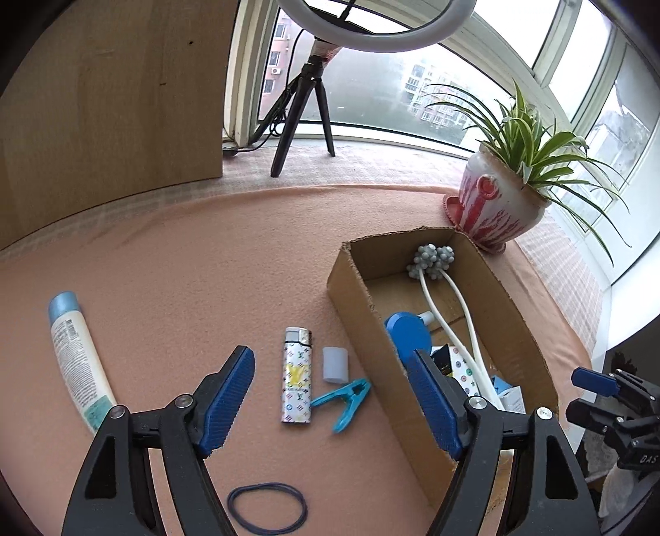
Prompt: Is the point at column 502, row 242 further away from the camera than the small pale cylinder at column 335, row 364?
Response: yes

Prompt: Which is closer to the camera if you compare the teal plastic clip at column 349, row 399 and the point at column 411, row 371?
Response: the point at column 411, row 371

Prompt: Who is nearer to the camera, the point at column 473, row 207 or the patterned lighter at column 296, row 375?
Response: the patterned lighter at column 296, row 375

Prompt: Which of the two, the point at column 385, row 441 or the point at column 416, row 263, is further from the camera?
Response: the point at column 416, row 263

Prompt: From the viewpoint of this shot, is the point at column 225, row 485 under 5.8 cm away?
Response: no

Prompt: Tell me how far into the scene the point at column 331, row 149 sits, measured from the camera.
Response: 42.5 cm

